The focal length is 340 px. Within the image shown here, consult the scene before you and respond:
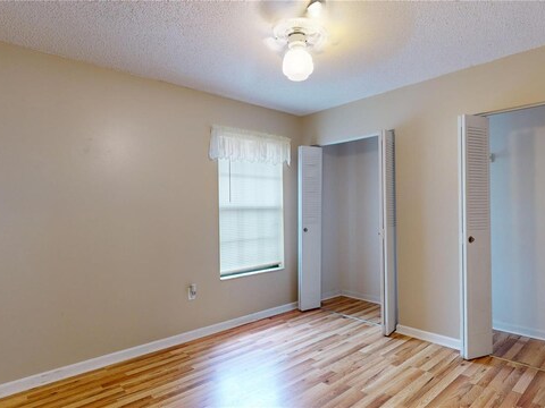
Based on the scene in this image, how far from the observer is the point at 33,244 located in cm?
244

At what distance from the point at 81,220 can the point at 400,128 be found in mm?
2960

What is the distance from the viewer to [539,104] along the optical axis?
2527 millimetres

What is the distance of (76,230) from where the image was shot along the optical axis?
8.61 feet

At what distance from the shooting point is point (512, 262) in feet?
10.8

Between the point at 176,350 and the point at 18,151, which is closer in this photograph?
the point at 18,151

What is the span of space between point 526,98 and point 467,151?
0.55m

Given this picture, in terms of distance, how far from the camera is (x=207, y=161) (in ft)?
11.1

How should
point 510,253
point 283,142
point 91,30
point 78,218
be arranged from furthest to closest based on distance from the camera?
1. point 283,142
2. point 510,253
3. point 78,218
4. point 91,30

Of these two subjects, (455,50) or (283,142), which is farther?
(283,142)

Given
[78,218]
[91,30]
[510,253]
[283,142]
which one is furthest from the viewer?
[283,142]

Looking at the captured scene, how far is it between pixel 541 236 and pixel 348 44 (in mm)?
2519

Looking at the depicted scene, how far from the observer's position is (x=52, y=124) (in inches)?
99.5

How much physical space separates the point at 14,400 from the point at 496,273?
4161 mm

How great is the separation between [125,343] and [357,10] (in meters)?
2.99

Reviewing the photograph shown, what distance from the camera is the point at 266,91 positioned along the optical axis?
11.1 ft

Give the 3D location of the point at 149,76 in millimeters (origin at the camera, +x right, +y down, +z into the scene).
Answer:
(-1067, -1106, 2962)

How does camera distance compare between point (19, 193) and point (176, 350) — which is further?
point (176, 350)

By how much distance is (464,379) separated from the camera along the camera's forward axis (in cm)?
244

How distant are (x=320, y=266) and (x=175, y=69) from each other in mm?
2800

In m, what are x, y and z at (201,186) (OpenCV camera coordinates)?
(-0.69, -0.17, 3.34)

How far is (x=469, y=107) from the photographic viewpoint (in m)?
2.87

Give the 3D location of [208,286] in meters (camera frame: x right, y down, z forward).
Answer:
(-0.64, 0.82, 3.39)
